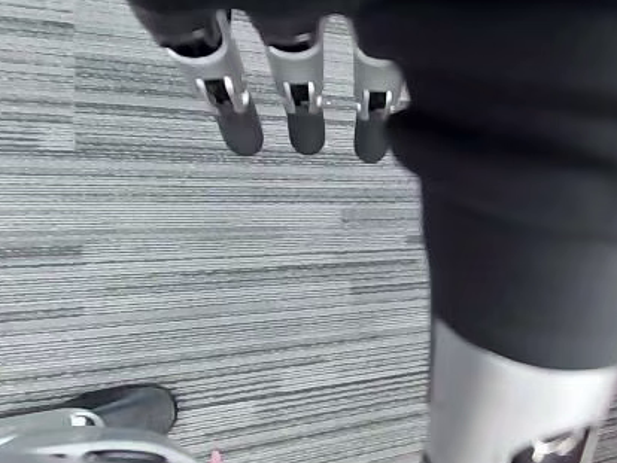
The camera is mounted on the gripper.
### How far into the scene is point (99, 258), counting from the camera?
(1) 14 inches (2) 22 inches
2

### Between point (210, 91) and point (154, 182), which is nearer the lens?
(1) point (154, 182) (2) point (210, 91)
2

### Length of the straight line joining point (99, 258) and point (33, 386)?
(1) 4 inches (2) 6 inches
2

